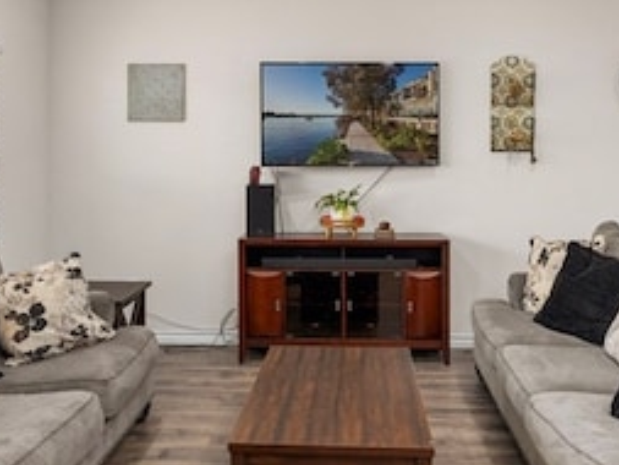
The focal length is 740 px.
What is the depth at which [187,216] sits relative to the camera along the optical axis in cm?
528

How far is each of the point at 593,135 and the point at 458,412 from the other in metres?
2.27

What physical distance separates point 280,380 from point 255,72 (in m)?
2.67

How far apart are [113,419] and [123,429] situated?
22 cm

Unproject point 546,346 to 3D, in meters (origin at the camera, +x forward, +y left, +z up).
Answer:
(3.52, -1.11, -0.52)

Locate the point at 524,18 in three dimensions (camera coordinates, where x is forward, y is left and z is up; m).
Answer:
(5.00, -1.49, 1.49)

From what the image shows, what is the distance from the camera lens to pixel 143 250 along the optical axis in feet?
17.4

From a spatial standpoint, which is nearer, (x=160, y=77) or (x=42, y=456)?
(x=42, y=456)

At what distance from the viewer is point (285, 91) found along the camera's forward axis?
509 cm

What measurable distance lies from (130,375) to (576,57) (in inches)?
142

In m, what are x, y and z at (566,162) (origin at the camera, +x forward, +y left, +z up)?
(5.08, -1.78, 0.49)

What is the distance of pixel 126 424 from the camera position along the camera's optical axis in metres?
3.43

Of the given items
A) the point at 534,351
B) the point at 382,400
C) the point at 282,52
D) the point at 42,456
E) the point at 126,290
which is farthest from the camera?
the point at 282,52

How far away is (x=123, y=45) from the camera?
5173 mm

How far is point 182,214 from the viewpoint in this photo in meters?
5.28

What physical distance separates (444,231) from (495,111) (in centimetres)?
90

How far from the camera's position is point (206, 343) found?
5316mm

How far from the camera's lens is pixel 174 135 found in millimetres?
5232

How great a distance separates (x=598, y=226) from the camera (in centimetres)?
471

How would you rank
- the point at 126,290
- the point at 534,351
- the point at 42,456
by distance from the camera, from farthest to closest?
1. the point at 126,290
2. the point at 534,351
3. the point at 42,456

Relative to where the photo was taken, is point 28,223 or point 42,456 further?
point 28,223

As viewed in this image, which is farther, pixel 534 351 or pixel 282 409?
pixel 534 351

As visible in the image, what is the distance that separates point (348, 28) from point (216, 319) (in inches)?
88.6
